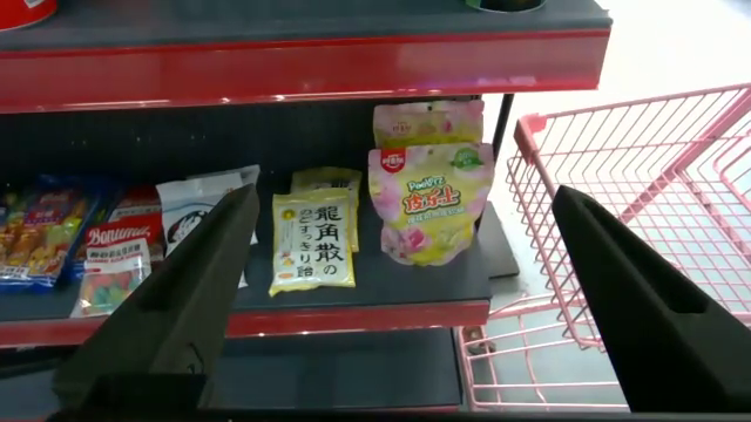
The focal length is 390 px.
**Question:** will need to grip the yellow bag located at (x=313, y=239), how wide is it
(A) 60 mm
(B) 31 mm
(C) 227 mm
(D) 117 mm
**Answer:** (D) 117 mm

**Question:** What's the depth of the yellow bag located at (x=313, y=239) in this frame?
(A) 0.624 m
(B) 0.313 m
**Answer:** (A) 0.624 m

